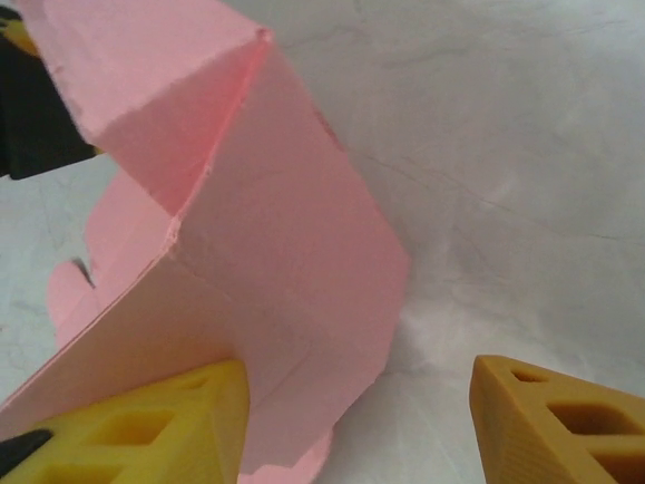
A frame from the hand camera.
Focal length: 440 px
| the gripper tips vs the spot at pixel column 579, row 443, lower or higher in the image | higher |
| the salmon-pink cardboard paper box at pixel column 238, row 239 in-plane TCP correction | 2.3 cm to the left, 3.2 cm up |
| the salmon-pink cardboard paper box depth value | 8.4 cm |
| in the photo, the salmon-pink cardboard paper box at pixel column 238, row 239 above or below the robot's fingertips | above |
